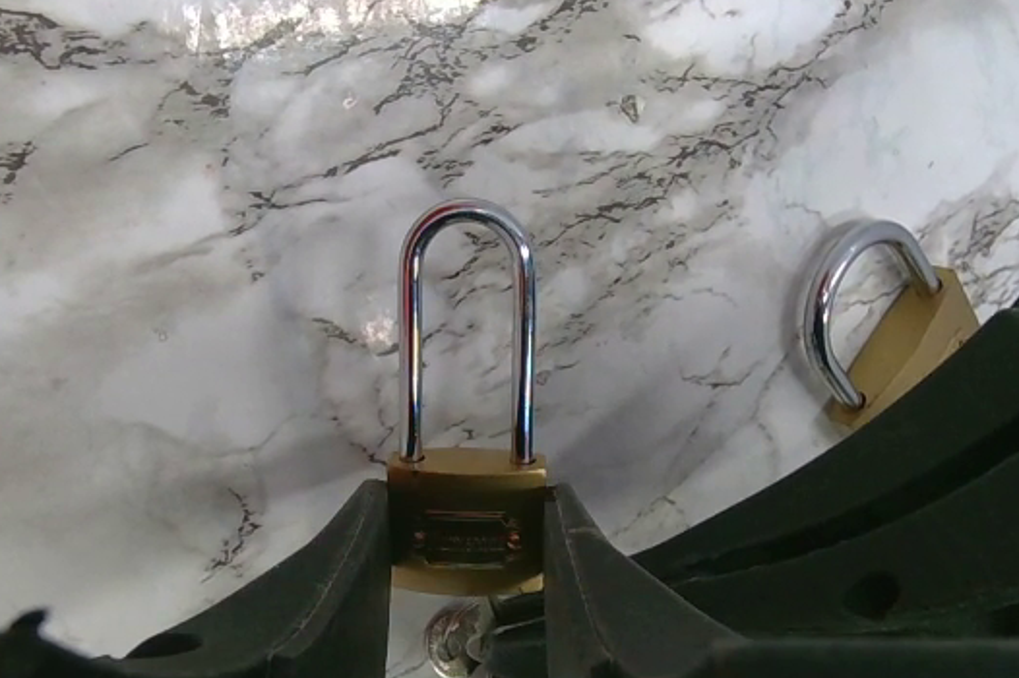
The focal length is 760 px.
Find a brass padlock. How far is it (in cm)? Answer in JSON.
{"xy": [465, 504], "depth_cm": 12.8}
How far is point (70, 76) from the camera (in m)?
0.126
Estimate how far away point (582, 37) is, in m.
0.174
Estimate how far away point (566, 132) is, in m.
0.179
